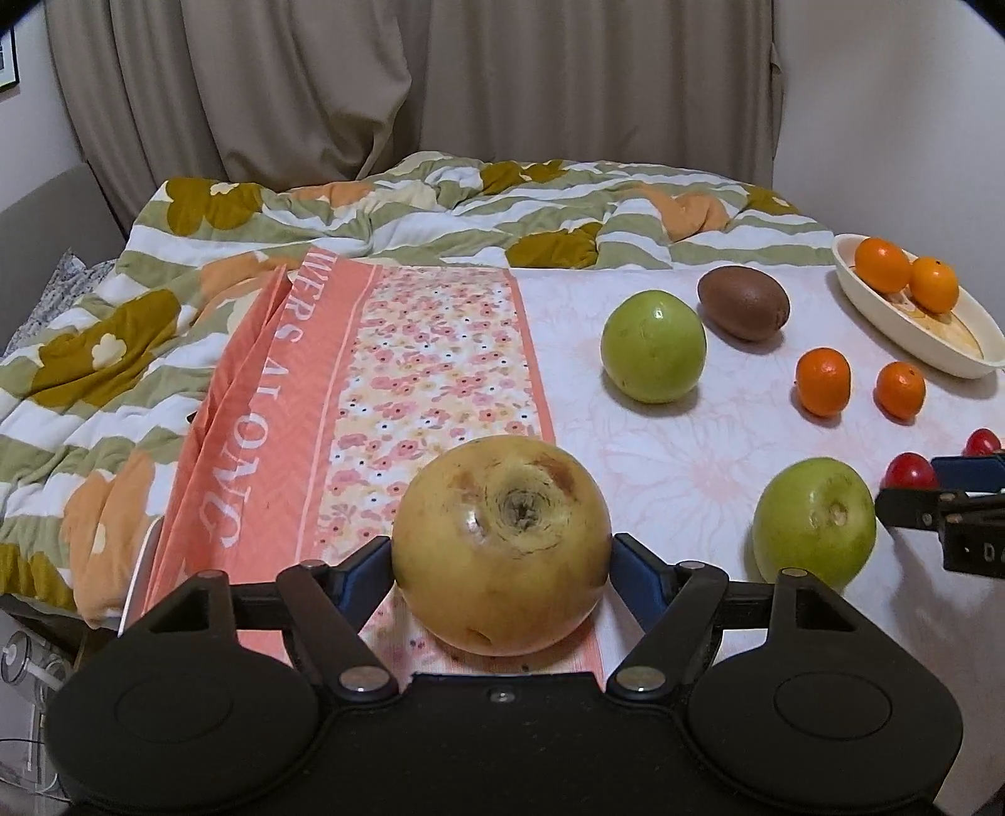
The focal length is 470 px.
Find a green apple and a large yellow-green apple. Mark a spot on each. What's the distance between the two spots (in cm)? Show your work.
Green apple: at (654, 346), depth ~ 20.5 cm
Large yellow-green apple: at (500, 550), depth ~ 11.7 cm
Offset across the image ~ 9.9 cm
Depth offset = 20.5 - 11.7 = 8.8 cm
Straight-line distance = sqrt(offset across the image**2 + depth offset**2) = sqrt(9.9**2 + 8.8**2) = 13.2 cm
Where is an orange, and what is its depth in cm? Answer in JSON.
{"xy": [821, 370], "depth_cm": 20.2}
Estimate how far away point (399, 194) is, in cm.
92.4
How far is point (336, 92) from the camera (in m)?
0.907
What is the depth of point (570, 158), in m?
1.242
